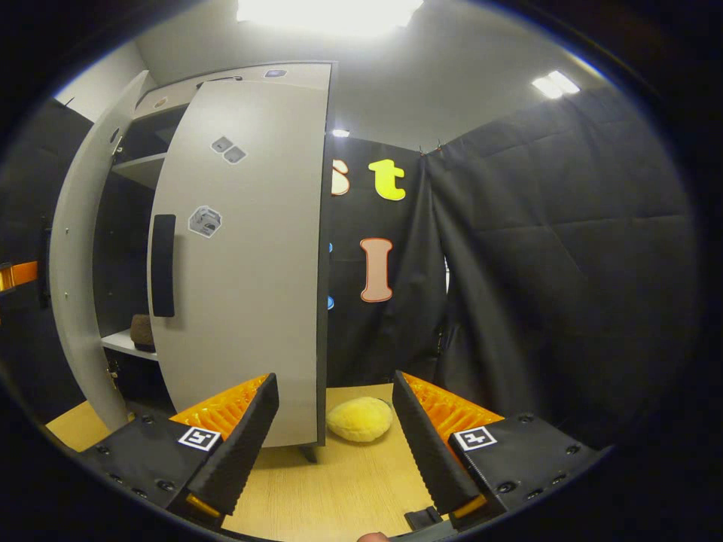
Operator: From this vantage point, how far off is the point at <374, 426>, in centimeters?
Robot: About 47 centimeters.
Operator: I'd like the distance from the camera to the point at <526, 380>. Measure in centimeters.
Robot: About 63 centimeters.
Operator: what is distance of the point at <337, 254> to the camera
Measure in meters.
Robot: About 1.02 meters.
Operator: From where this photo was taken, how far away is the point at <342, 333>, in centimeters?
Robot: About 102 centimeters.
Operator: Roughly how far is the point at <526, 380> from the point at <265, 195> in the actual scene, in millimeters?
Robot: About 974 millimeters.
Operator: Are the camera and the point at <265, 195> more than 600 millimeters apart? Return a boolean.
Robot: False
